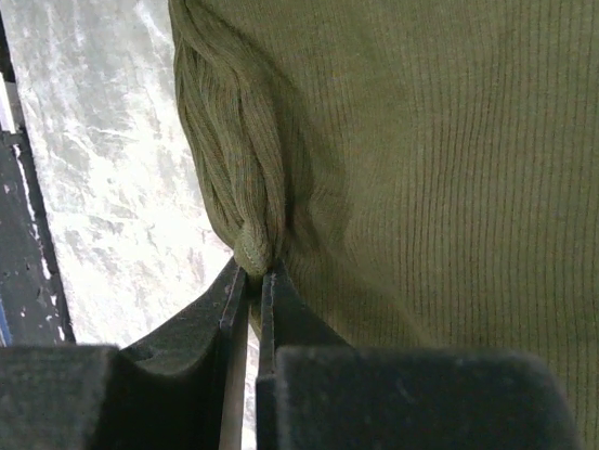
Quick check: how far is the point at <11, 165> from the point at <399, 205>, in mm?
roughly 214 millimeters
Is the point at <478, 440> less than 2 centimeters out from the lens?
no
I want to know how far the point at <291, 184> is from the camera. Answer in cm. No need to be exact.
roughly 16 centimeters
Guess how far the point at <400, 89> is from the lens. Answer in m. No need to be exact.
roughly 0.13 meters
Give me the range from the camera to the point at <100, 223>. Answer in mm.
roughly 225 millimeters
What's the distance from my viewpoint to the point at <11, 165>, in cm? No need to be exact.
roughly 24 centimeters
